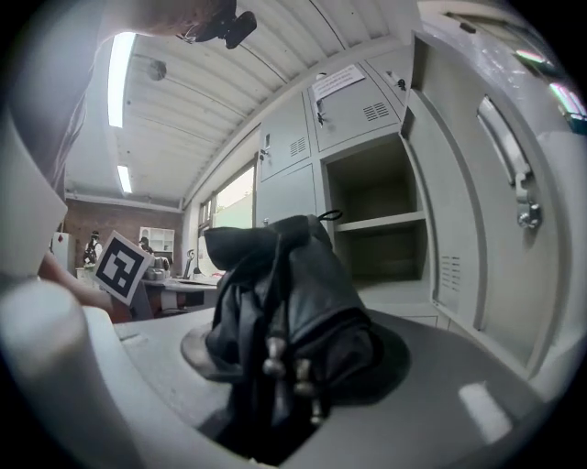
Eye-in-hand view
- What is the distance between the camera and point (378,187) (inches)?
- Around 25.1 inches
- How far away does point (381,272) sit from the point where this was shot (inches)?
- Around 23.9 inches
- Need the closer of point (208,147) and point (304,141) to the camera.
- Point (304,141)
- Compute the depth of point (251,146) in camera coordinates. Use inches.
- Around 71.7 inches
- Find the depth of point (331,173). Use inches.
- Around 18.5 inches
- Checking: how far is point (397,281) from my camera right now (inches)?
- Around 17.1 inches
